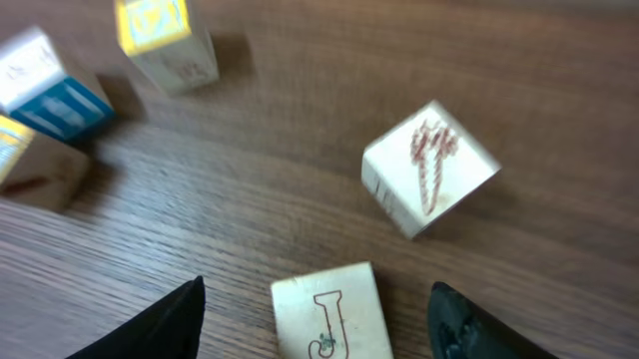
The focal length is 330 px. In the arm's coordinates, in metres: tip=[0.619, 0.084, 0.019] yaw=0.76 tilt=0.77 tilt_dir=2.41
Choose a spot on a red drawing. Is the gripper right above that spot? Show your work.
Red drawing: pixel (326, 299)
Spot straight below the gripper: (315, 297)
Gap right in the image ≈ 0.004 m
Gap up in the image ≈ -0.001 m
Image right, in the arm's axes = (cos(yaw), sin(yaw)) = (cos(0.76), sin(0.76)) = (0.725, 0.689)
Image up, in the arm's axes = (-sin(yaw), cos(yaw)) = (-0.689, 0.725)
Move = gap right × image right + gap up × image up = 0.004 × (0.725, 0.689) + (-0.001) × (-0.689, 0.725) = (0.004, 0.002) m
Goal = tip + move = (0.619, 0.084) + (0.004, 0.002) = (0.623, 0.086) m
Length of the move = √(0.004² + 0.002²) = 0.004 m
Lined up (within 0.02 m)? 0.004 < 0.02, so yes
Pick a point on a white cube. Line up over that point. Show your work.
White cube: pixel (426, 164)
Spot straight below the gripper: (315, 297)
Gap right in the image ≈ 0.035 m
Gap up in the image ≈ 0.040 m
Image right, in the arm's axes = (cos(yaw), sin(yaw)) = (cos(0.76), sin(0.76)) = (0.725, 0.689)
Image up, in the arm's axes = (-sin(yaw), cos(yaw)) = (-0.689, 0.725)
Move = gap right × image right + gap up × image up = 0.035 × (0.725, 0.689) + 0.040 × (-0.689, 0.725) = (-0.002, 0.053) m
Goal = tip + move = (0.619, 0.084) + (-0.002, 0.053) = (0.617, 0.137) m
Length of the move = √((-0.002)² + 0.053²) = 0.053 m
Lined up before moving (within 0.02 m)? 0.053 ≥ 0.02, so no
